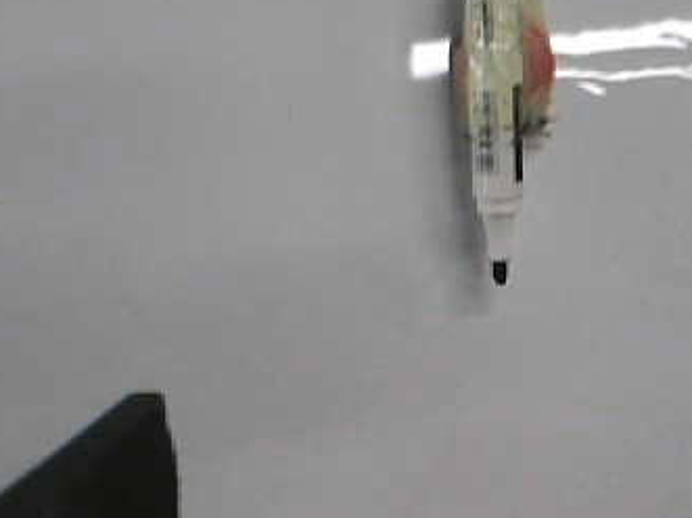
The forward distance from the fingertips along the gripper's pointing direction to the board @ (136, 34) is 19.1 cm.
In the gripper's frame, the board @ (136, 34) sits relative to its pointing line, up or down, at 0.8 cm up.
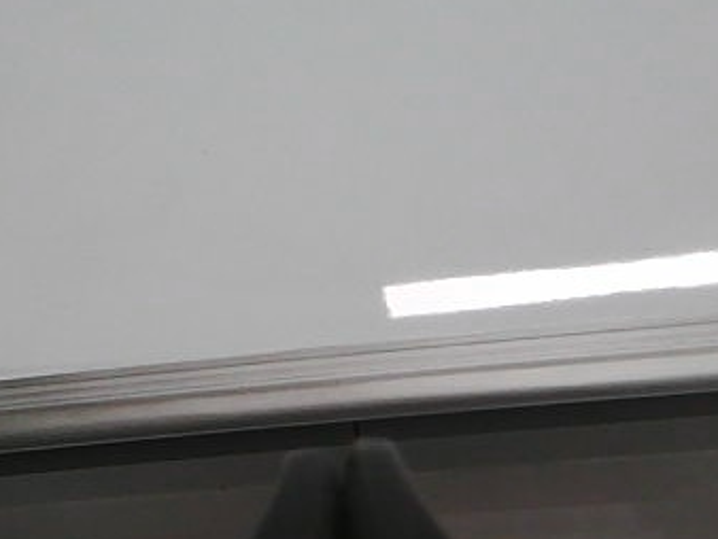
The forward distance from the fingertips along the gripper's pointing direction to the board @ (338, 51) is 21.0 cm.
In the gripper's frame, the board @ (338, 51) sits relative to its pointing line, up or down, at 1.5 cm up.
